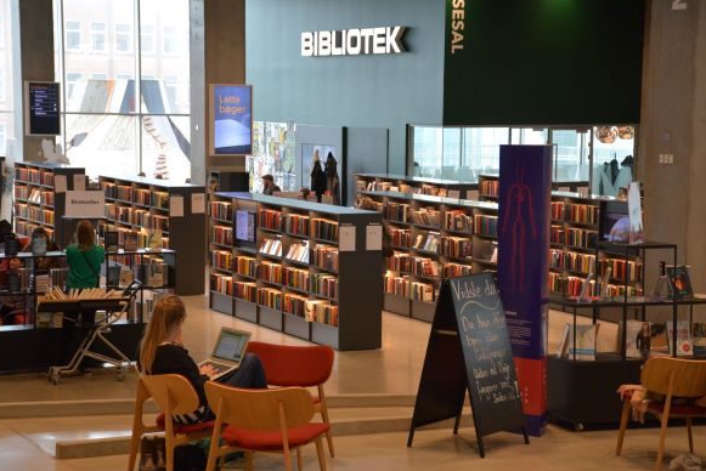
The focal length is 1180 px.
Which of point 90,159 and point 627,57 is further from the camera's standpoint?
point 90,159

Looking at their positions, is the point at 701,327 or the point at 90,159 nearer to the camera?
the point at 701,327

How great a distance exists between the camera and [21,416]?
31.1 ft

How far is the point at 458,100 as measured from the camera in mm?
19717

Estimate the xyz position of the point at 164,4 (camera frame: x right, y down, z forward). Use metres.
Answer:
(-4.20, -5.16, 26.38)

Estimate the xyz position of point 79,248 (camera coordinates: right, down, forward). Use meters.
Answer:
(-2.52, 0.12, 10.91)

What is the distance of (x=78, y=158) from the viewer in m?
26.1

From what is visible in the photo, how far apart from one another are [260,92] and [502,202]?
1717cm

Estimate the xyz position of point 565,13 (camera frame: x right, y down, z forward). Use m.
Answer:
(3.67, -3.82, 20.39)

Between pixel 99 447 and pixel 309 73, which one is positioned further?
pixel 309 73

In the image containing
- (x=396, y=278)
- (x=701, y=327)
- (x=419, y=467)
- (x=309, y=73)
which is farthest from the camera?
(x=309, y=73)

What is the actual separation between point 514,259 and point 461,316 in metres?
0.82

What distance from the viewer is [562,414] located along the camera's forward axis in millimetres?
9237

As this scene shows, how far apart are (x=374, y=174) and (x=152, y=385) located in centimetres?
1413

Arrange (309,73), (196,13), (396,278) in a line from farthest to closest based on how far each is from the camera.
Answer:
(309,73), (196,13), (396,278)

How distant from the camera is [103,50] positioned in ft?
85.1

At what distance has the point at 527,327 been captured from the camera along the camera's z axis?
8970mm

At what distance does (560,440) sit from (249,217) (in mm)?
6006

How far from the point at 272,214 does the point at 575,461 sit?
6193 mm

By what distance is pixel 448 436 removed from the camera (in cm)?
886

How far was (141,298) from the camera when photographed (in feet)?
36.0

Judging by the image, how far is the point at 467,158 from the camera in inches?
843

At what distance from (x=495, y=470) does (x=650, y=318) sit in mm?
6260
